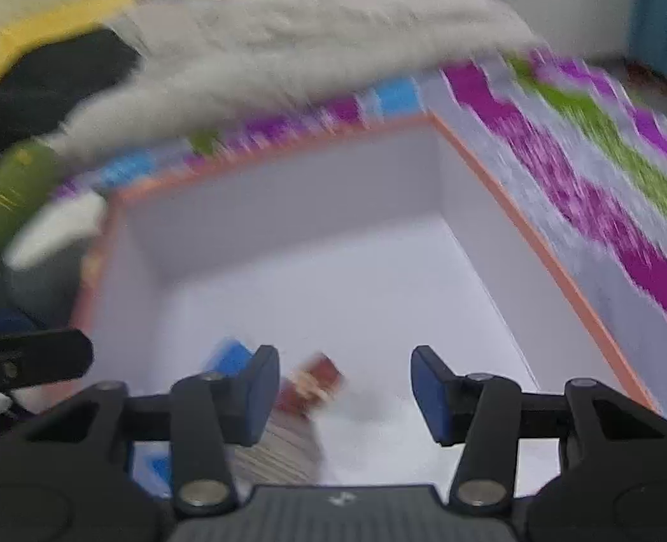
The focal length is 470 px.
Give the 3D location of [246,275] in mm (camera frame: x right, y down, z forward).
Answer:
(-88, 5, 474)

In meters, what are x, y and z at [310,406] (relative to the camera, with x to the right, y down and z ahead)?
(-0.016, 0.095, 0.323)

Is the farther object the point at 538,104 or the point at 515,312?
the point at 538,104

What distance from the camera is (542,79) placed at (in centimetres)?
67.0

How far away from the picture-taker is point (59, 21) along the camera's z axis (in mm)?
1403

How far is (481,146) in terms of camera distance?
0.562 metres

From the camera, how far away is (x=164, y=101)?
2.051 ft

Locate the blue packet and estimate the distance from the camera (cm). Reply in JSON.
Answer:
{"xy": [224, 358], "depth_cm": 33.6}

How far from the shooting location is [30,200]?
418 millimetres

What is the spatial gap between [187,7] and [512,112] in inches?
33.12

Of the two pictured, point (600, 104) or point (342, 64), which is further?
point (342, 64)

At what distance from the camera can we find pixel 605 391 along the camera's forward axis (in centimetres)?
8.2

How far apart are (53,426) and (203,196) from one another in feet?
1.234

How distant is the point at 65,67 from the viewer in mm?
810

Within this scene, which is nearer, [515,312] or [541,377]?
[541,377]

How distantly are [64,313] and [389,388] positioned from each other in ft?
0.973

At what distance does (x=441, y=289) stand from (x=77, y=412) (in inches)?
14.41

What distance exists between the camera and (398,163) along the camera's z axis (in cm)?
44.1

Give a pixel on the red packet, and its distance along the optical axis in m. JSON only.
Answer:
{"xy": [315, 382], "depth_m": 0.330}
